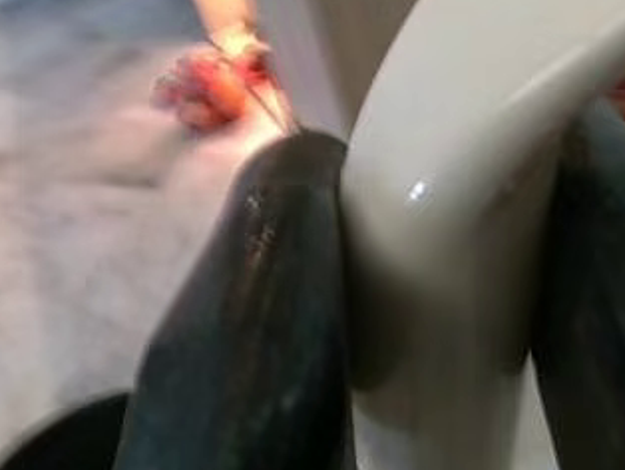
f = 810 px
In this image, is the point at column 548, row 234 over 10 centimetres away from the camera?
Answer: no
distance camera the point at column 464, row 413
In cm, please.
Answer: Roughly 8.7 centimetres.
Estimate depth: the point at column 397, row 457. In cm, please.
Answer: Roughly 9.4 centimetres from the viewpoint.
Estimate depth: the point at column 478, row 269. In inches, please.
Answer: The point at column 478, row 269 sits about 2.8 inches away.
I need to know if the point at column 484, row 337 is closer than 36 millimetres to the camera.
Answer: no
